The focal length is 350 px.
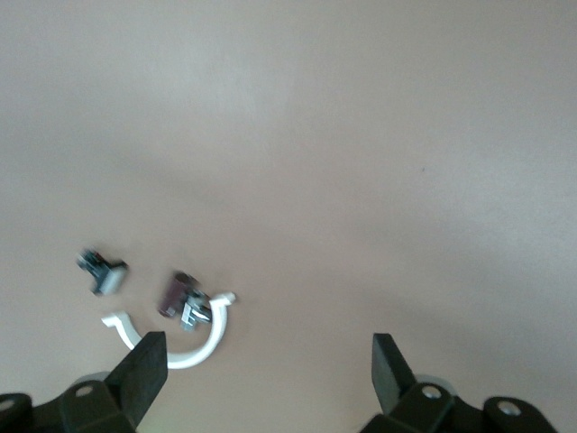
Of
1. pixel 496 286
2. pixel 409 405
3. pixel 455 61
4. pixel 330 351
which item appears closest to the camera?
pixel 409 405

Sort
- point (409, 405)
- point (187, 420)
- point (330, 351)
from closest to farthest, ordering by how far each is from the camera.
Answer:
point (409, 405) → point (330, 351) → point (187, 420)

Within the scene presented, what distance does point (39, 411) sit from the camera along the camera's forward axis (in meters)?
0.10

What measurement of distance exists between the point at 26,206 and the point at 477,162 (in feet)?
2.05

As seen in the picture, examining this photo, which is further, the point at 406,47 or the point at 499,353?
the point at 499,353

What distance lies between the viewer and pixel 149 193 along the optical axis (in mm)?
484

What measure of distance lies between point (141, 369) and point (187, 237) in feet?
1.23

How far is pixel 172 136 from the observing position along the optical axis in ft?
1.53

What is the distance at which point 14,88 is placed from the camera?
47.9cm

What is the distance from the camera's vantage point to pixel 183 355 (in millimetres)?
516

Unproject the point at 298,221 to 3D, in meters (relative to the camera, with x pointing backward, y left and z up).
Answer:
(-0.465, -0.010, -0.001)

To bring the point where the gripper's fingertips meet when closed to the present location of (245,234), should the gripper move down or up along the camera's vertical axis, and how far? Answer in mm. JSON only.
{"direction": "up", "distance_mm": 44}

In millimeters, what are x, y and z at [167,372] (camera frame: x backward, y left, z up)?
(-156, 56, -68)

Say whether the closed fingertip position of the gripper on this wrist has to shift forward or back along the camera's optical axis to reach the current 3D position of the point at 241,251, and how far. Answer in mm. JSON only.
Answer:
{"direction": "forward", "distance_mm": 318}

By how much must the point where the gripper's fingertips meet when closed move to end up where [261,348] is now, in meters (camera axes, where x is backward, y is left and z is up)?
(-0.341, 0.034, -0.123)

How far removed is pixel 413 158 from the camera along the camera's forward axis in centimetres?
43.3

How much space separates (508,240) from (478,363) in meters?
0.17

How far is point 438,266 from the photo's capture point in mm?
454

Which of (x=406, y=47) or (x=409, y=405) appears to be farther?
(x=406, y=47)

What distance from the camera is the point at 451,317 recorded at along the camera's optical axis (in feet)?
1.52

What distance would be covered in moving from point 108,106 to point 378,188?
1.231 feet

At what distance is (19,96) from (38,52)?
0.217 feet

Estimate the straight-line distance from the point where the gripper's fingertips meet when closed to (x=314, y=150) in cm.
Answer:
32.2

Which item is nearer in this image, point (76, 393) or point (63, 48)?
point (76, 393)

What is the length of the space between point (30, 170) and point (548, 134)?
0.69 meters

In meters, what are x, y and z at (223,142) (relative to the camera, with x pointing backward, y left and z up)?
(-0.458, 0.089, 0.103)

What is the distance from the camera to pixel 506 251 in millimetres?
440
